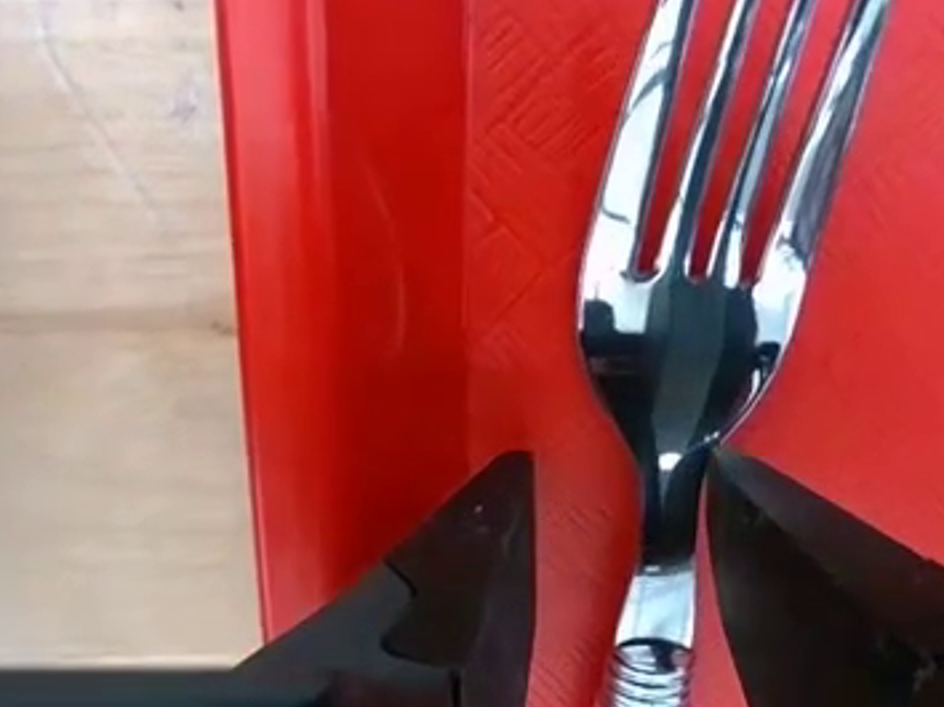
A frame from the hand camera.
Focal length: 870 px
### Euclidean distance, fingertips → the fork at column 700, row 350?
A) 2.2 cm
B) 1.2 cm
A

